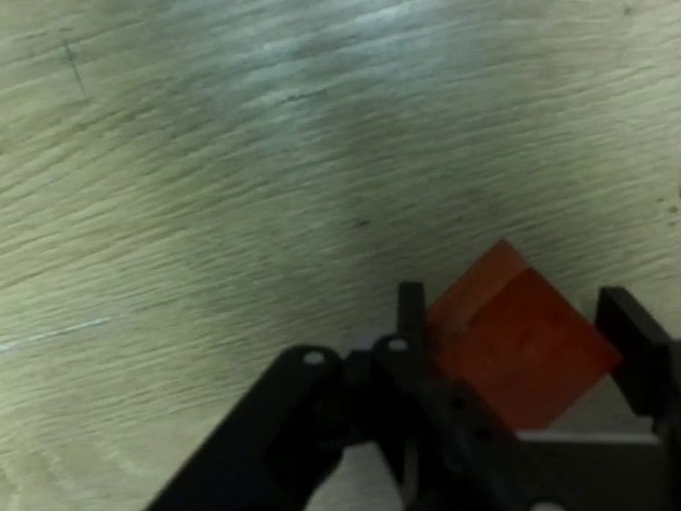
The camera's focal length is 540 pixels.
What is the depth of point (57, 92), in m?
0.170
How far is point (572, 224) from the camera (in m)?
0.186
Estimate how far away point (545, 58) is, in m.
0.175
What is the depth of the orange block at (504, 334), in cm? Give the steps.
Physical span ≈ 4.9 cm
Opposite edges: (453, 284), (573, 403)
Apparent span = sqrt((573 - 453)^2 + (403 - 284)^2) = 169 px
Distance from the camera = focal length * physical span / apparent span = 540 * 4.9 / 169 = 15.7 cm
